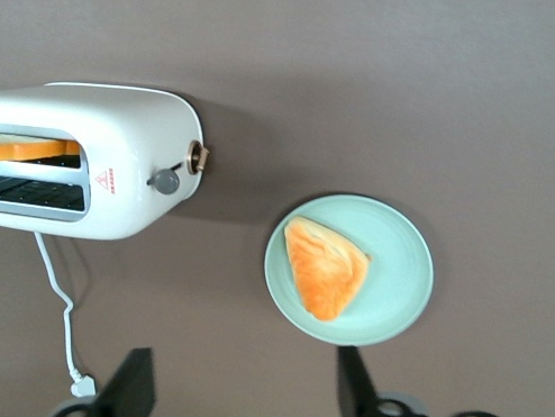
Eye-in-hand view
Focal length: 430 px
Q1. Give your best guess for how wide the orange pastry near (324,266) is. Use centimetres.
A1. 10.7

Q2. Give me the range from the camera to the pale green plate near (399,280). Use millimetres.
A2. 522

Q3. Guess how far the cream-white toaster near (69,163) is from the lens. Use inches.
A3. 15.8

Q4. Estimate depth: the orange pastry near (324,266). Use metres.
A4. 0.493

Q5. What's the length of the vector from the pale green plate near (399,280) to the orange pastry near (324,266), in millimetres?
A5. 101

